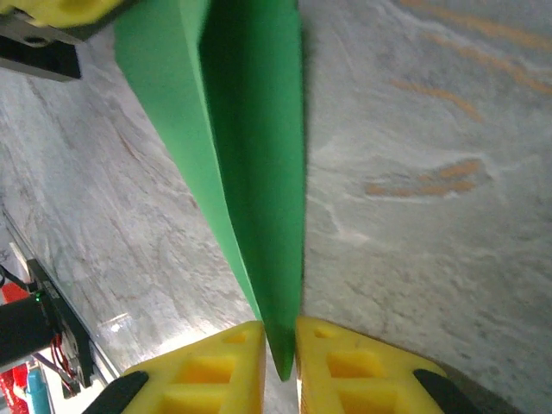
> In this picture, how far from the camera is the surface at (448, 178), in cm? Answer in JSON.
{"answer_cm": 6.2}
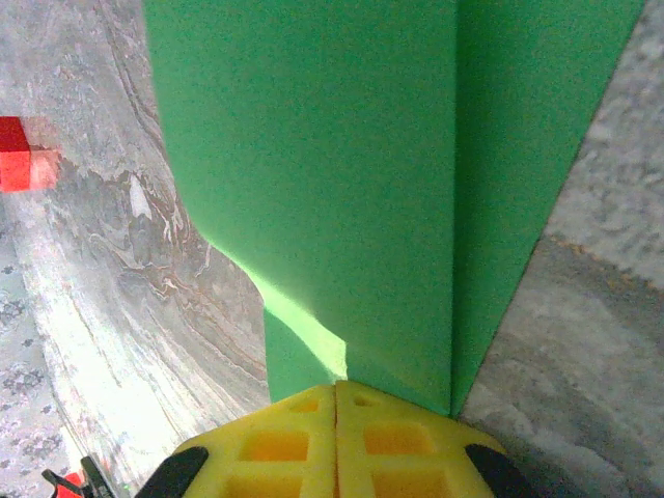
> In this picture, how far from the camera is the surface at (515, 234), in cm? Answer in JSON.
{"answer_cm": 5.8}
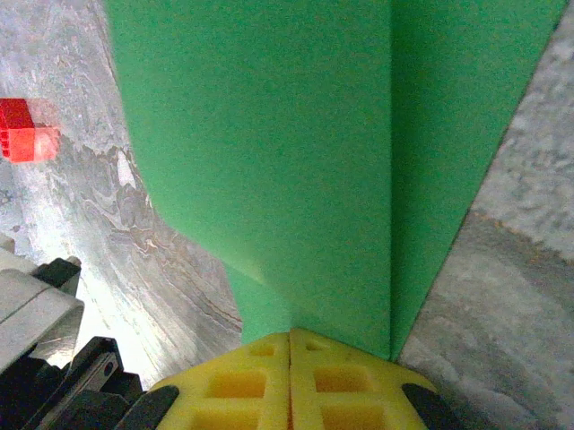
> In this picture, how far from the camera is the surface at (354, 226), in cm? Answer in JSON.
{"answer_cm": 7.1}
